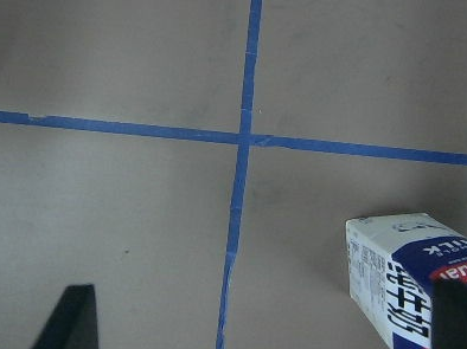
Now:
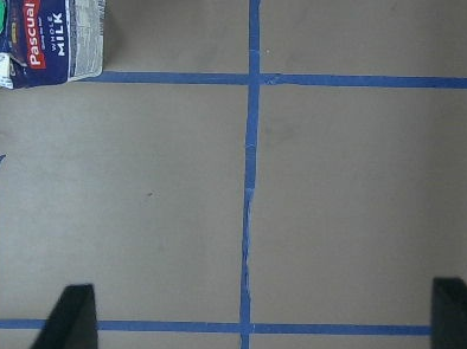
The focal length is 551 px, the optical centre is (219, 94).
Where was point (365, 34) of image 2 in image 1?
[359, 102]
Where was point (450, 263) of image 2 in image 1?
hidden
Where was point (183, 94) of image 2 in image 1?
[170, 149]
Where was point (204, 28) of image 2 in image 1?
[197, 84]
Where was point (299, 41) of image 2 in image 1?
[292, 104]
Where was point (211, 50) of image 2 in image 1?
[203, 106]
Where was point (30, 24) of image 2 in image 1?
moved
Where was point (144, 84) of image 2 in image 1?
[130, 136]
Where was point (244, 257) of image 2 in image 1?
[220, 325]
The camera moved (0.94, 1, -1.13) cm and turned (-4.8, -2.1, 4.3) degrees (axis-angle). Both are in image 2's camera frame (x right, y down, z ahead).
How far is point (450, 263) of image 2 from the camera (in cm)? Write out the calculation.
In image 1: hidden, so can't triangulate
Estimated depth ≈ 52.0 cm
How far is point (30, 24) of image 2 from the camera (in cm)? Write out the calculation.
In image 1: it moved, so can't triangulate
Estimated depth ≈ 32.7 cm
